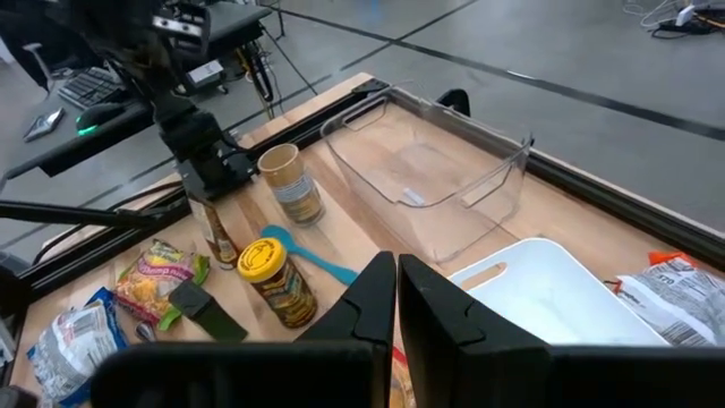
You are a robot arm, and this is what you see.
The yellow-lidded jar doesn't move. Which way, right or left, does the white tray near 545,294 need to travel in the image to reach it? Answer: Left
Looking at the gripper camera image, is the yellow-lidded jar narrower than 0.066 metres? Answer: Yep
